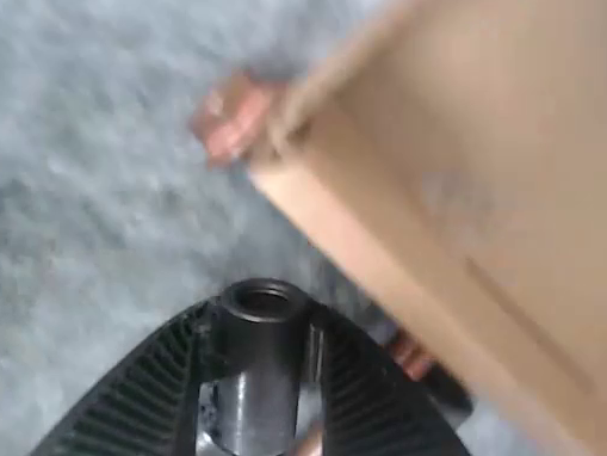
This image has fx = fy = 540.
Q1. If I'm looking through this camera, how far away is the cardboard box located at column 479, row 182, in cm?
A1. The depth is 11.5 centimetres.

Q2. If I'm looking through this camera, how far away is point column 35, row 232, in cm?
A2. The depth is 11.7 centimetres.

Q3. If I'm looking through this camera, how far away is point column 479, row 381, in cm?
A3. The depth is 8.5 centimetres.

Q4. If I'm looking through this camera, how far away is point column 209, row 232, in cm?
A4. The depth is 11.8 centimetres.

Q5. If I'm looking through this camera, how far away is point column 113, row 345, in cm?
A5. The depth is 12.7 centimetres.

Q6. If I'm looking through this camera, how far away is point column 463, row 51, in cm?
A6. The depth is 10.6 centimetres.

